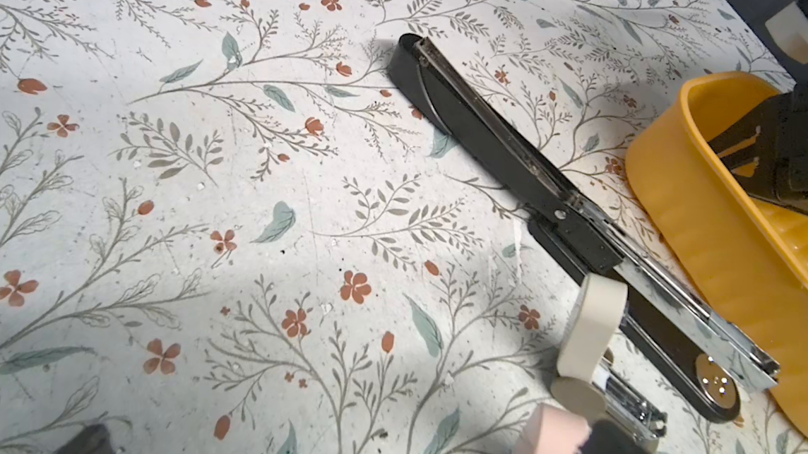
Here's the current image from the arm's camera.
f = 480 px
Input: which way from the long black stapler are the jaws in the image, right or left?
Output: Left.
Input: Say the robot moves its gripper 20 cm forward in the direction it's pointing. Would the fingertips end up short of where they'd be level with the long black stapler?
Output: Nope.
